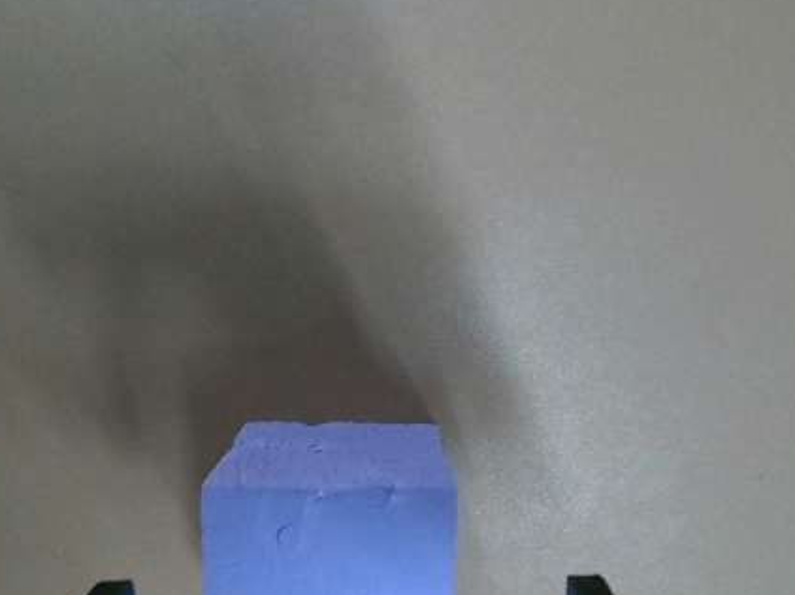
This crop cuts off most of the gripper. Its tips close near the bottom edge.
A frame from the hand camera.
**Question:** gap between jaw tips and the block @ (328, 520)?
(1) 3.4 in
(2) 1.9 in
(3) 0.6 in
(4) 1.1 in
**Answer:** (3)

